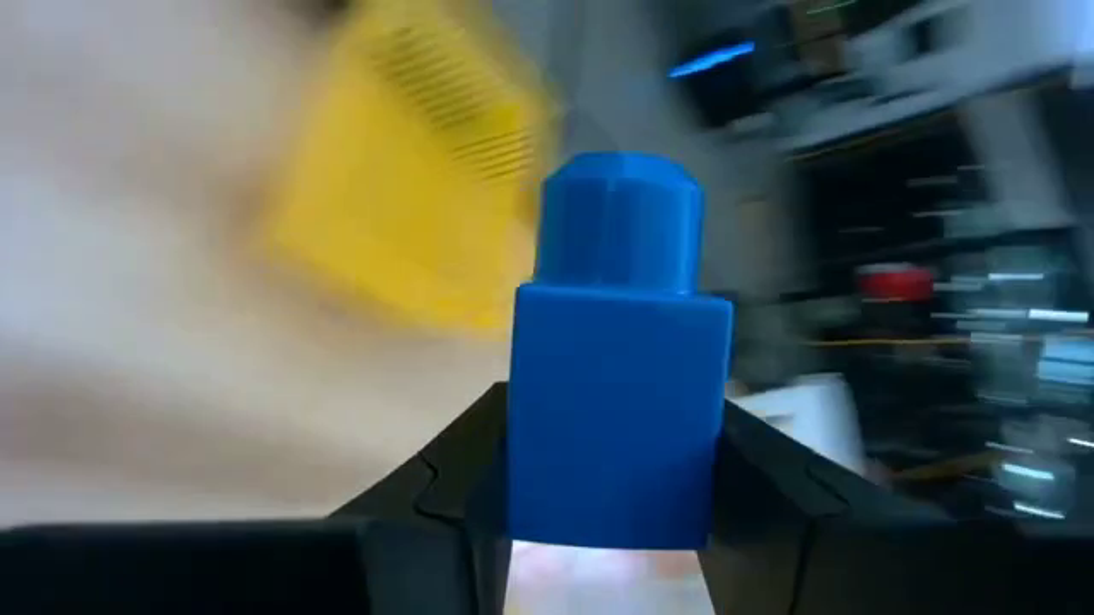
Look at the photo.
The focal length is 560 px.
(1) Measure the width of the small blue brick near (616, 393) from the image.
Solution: roughly 31 mm
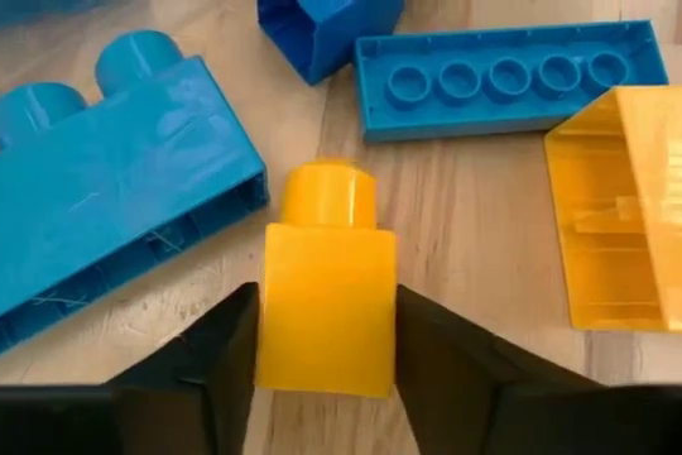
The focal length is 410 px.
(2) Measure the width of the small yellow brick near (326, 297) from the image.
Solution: roughly 31 mm
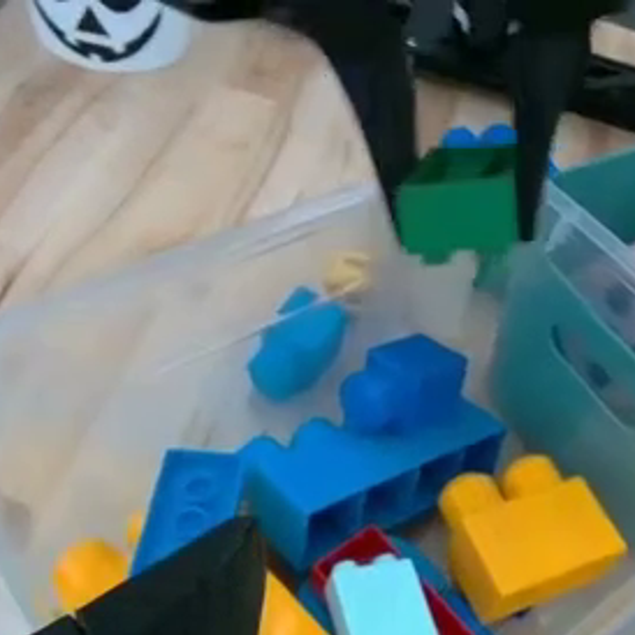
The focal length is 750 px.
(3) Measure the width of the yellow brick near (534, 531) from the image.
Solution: roughly 70 mm
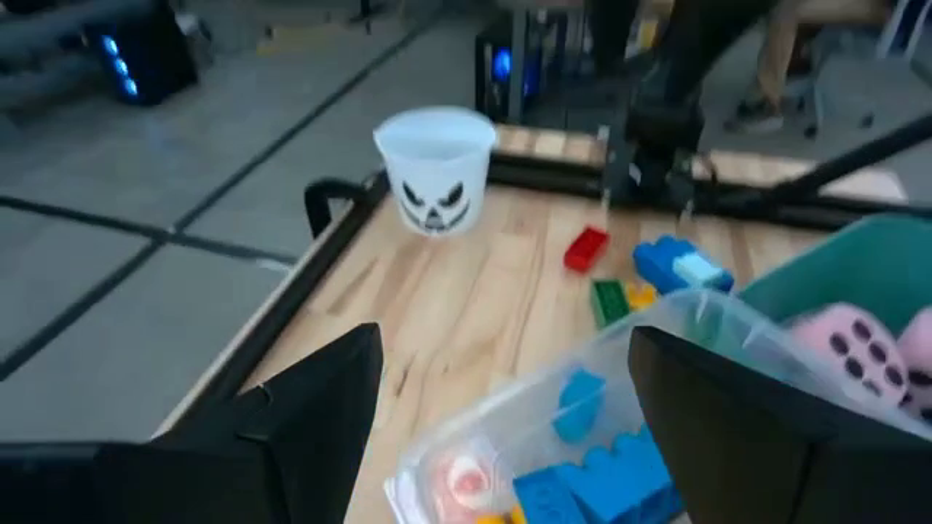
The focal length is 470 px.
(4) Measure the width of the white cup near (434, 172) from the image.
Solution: roughly 125 mm
